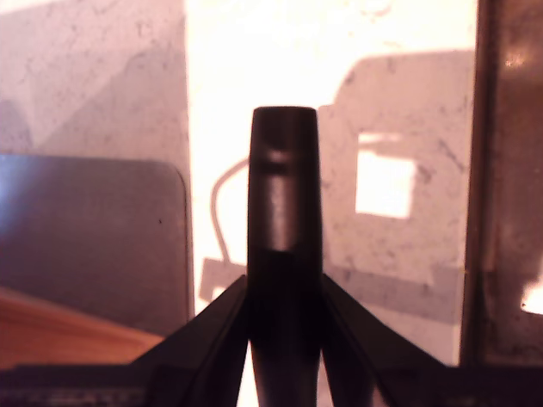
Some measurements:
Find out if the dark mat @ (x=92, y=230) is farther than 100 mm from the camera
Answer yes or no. Yes
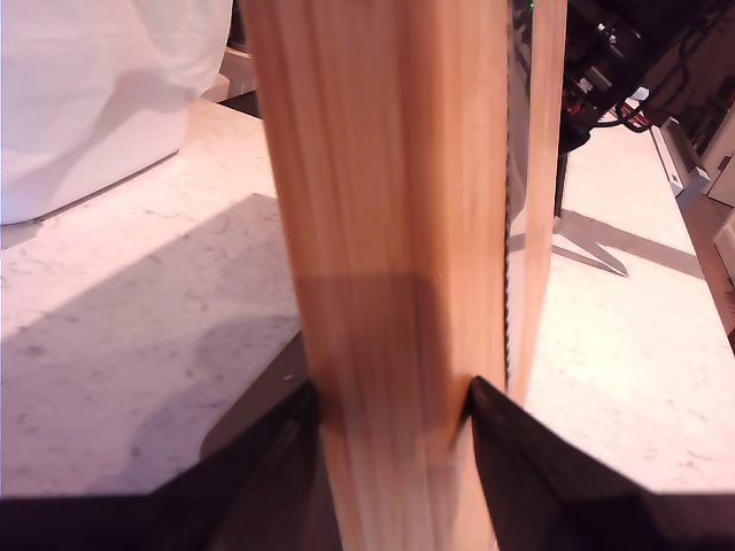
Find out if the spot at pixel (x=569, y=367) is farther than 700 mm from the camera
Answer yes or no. No
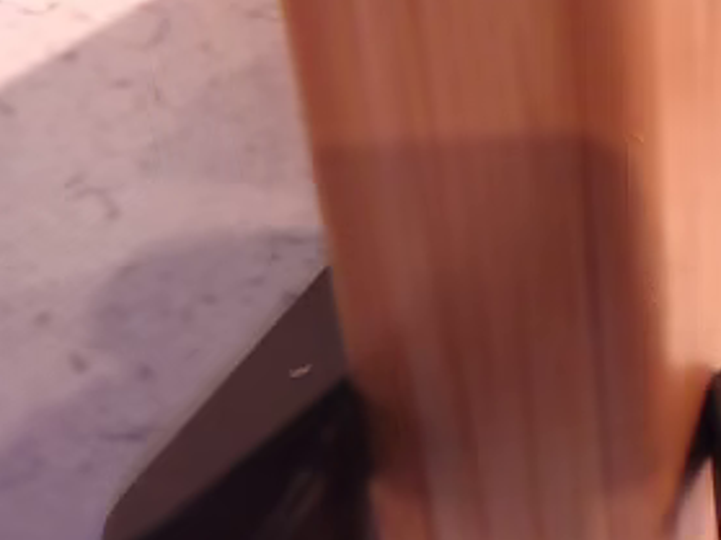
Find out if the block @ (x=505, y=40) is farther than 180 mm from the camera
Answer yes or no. No
